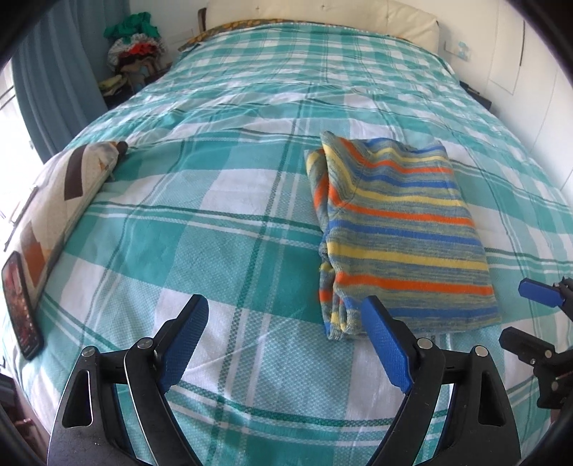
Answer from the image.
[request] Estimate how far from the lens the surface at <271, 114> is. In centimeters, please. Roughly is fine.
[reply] Looks like 36 centimeters.
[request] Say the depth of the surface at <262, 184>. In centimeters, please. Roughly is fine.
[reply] Looks like 24 centimeters.
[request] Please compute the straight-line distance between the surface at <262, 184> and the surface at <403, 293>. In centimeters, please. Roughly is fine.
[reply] Looks like 18 centimeters.
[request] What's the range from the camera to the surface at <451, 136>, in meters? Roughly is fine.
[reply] About 0.33 meters.
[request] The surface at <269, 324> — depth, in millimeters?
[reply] Approximately 157 millimeters.
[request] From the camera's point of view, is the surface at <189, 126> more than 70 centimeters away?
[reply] no
